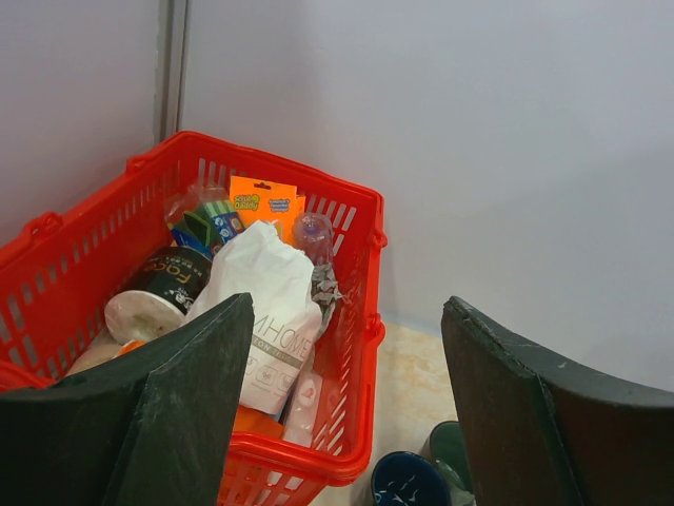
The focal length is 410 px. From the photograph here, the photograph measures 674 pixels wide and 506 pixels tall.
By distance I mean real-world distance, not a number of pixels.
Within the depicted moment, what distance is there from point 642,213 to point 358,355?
1.745 ft

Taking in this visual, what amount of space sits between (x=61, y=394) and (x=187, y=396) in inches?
1.31

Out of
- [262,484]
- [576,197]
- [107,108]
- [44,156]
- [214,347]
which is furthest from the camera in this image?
[576,197]

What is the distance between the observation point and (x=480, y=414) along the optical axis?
105 mm

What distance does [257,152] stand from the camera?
0.615 metres

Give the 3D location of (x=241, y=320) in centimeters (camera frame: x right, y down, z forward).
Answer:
(-3.3, 2.2, 13.6)

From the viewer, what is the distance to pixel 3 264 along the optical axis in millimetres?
312

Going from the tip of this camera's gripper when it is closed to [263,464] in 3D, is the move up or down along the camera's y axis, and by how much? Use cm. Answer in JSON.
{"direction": "down", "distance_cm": 11.5}

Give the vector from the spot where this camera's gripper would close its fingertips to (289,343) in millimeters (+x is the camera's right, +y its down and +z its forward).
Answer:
(-53, 67, 249)

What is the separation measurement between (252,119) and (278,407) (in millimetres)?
415

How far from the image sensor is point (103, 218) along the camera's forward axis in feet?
1.426

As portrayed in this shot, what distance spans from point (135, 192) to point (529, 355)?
0.500 meters

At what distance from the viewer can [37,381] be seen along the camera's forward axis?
26.6 cm

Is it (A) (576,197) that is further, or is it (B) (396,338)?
(B) (396,338)

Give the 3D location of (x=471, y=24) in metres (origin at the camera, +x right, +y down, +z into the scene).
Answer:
(0.161, -0.286, 0.510)

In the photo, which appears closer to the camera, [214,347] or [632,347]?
[214,347]

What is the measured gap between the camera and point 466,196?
0.636m

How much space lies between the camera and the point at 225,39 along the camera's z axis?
557 millimetres

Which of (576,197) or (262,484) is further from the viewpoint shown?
(576,197)

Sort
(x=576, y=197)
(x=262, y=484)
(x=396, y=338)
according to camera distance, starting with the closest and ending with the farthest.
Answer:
(x=262, y=484), (x=576, y=197), (x=396, y=338)

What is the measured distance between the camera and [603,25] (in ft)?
1.613

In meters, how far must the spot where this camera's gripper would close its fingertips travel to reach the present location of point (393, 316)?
0.642

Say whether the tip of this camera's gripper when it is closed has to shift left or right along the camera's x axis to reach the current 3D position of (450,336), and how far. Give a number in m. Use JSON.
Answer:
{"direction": "right", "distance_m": 0.035}

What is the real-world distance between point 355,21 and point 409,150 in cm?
18.7

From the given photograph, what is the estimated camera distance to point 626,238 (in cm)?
63.9

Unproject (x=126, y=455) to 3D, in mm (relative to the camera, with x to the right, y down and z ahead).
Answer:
(-36, 33, 67)

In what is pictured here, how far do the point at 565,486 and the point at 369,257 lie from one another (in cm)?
41.9
